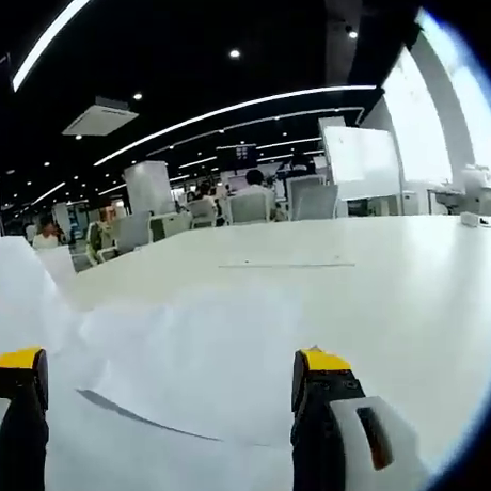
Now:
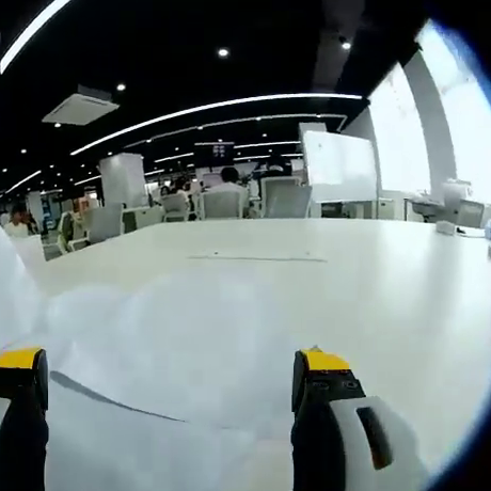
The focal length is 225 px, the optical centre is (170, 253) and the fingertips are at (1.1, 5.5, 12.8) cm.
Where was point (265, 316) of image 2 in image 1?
[295, 327]
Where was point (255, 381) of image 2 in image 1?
[284, 396]
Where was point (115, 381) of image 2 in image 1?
[145, 398]
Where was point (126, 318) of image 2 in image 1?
[155, 333]
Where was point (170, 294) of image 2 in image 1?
[201, 307]
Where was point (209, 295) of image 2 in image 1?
[241, 306]
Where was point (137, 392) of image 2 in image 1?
[168, 410]
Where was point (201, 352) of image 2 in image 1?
[232, 368]
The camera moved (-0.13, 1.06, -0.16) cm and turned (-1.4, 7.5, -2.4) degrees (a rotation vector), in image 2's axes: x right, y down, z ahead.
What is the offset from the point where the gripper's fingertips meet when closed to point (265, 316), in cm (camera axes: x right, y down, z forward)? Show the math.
Match in image 1: (295, 327)
Lens distortion: too large to triangulate
Depth by eye ≈ 22.4 cm
Right of the camera ≈ 10.4 cm
Down from the camera ≈ 7.0 cm
From the fingertips = (right, down, depth) − fingertips = (10.4, 7.0, 22.4) − (1.1, 5.5, 12.8) = (9.3, 1.5, 9.6) cm
If I closed now, would that point be between the fingertips? no
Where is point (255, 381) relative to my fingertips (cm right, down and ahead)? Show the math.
Match in image 1: (284, 396)
Lens distortion: too large to triangulate
Depth by eye ≈ 13.9 cm
Right of the camera ≈ 6.3 cm
Down from the camera ≈ 9.6 cm
From the fingertips = (right, down, depth) − fingertips = (6.3, 9.6, 13.9) − (1.1, 5.5, 12.8) = (5.2, 4.1, 1.1) cm
If I closed now, would that point be between the fingertips? no
